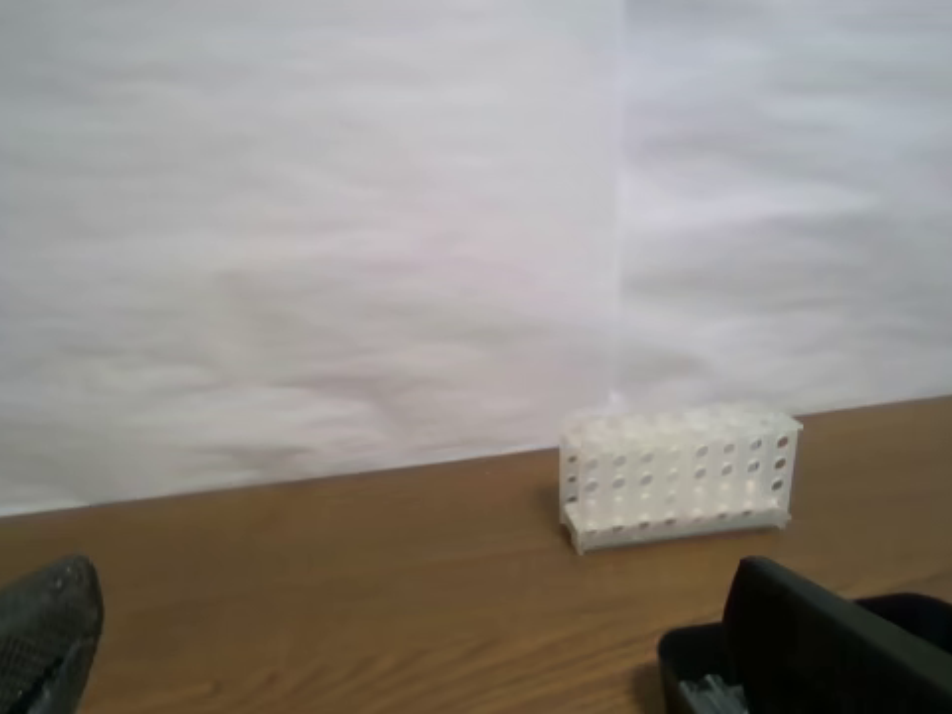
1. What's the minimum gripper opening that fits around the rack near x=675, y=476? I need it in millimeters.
100 millimeters, roughly.
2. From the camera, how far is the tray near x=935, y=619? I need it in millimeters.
Close to 373 millimeters.
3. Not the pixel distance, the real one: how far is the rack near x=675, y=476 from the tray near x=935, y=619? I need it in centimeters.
Around 17.7 centimeters.
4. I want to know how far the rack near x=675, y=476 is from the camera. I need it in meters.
Close to 0.509 meters.
